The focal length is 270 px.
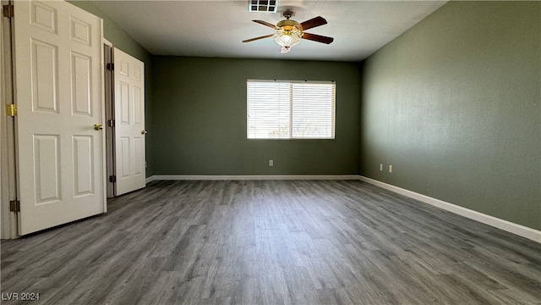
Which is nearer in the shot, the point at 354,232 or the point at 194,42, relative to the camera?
the point at 354,232

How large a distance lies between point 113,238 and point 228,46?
3851mm

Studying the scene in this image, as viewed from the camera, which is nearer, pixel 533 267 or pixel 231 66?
pixel 533 267

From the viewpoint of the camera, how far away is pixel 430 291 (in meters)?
1.47

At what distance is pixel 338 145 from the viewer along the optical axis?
6.00 metres

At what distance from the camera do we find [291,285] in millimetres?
1531

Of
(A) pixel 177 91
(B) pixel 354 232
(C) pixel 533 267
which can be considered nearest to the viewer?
(C) pixel 533 267

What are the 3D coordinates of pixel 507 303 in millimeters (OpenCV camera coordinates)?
(1215, 773, 1358)

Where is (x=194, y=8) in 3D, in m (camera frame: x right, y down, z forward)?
(-0.99, -1.89, 3.48)

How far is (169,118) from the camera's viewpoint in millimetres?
5660

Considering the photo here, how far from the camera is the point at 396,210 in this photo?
324 centimetres

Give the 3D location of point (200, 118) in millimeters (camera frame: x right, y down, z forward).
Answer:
(-1500, -736, 5699)

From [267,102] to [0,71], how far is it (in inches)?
167

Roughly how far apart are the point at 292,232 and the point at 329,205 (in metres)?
1.20

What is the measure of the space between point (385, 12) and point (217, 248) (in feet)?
11.8

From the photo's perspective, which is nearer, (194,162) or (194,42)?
(194,42)

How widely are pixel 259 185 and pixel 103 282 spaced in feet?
11.8

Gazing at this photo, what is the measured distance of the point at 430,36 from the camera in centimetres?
366

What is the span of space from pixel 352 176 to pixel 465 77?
327 cm

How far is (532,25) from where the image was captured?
2.34m

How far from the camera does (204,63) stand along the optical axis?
5660mm

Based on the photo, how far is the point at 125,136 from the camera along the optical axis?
414 centimetres

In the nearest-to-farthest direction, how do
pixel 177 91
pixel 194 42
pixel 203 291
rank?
pixel 203 291, pixel 194 42, pixel 177 91
